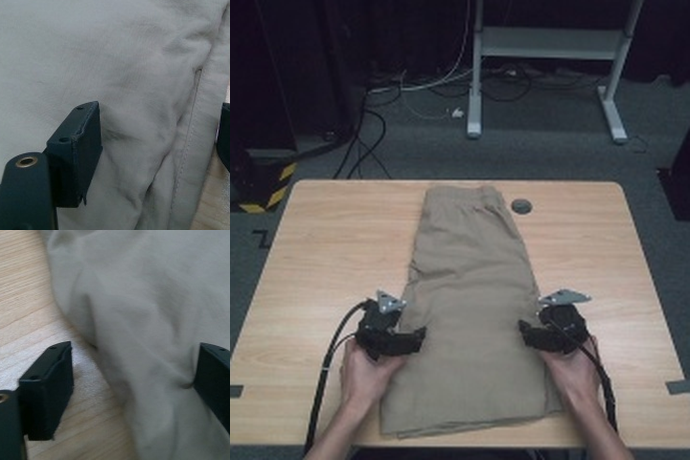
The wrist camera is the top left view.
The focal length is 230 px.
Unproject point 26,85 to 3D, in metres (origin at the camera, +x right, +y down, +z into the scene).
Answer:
(-0.043, -0.015, 0.118)

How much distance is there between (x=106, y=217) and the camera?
3.41 inches

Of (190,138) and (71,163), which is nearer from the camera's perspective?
(71,163)

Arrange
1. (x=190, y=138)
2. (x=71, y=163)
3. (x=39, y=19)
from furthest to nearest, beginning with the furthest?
(x=39, y=19) > (x=190, y=138) > (x=71, y=163)

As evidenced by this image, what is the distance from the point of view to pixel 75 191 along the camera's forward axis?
7.2cm

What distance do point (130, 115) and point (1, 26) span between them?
0.10m

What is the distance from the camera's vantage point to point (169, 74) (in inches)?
4.07

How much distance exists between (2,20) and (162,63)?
103mm

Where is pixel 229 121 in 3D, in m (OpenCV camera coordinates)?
(0.042, 0.002, 0.080)

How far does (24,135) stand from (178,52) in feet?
0.27

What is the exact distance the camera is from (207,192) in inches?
3.65

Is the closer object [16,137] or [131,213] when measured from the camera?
[131,213]

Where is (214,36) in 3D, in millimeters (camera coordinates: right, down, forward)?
(52, -41, 114)

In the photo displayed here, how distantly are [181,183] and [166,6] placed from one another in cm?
9.8

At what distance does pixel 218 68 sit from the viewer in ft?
0.35

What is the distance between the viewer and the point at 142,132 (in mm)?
94

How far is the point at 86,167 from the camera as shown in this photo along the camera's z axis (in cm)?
7.8

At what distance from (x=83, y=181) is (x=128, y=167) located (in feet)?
0.07

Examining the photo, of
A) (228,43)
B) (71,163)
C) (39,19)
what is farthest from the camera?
(39,19)

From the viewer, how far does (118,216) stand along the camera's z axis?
0.09 meters

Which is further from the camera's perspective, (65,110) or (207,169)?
(65,110)

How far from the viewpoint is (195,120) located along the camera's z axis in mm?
94

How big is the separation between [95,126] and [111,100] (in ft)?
0.06
